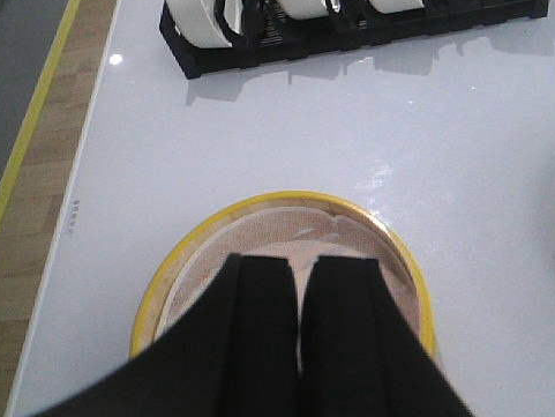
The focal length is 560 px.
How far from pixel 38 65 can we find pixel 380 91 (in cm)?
191.3

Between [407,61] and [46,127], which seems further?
[46,127]

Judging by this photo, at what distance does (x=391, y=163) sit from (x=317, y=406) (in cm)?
47.1

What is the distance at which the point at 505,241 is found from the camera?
460 millimetres

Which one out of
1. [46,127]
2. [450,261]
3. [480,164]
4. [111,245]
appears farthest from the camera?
[46,127]

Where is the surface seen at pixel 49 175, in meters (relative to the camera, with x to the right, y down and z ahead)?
(-0.715, -0.107, 1.815)

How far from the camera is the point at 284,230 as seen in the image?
484 mm

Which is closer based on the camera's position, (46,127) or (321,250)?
(321,250)

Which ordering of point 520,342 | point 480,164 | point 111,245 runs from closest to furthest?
point 520,342, point 480,164, point 111,245

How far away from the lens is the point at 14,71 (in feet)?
7.120

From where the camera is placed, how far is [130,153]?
628 millimetres

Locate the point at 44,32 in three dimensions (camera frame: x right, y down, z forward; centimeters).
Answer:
(-91.9, -69.4, 225.1)

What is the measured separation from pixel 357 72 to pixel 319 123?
0.248ft

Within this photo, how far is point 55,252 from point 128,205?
0.084m

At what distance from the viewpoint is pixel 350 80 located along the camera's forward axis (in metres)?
0.597

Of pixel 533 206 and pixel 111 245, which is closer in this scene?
pixel 533 206

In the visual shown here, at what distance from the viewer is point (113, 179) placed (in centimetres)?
61.4

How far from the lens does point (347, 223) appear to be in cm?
45.9

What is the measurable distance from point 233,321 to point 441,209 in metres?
0.427

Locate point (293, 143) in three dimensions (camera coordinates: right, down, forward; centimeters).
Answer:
(1.6, -6.6, 57.4)

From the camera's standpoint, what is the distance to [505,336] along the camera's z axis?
1.391 ft

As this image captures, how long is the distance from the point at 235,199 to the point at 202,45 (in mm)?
194

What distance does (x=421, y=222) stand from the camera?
19.29 inches
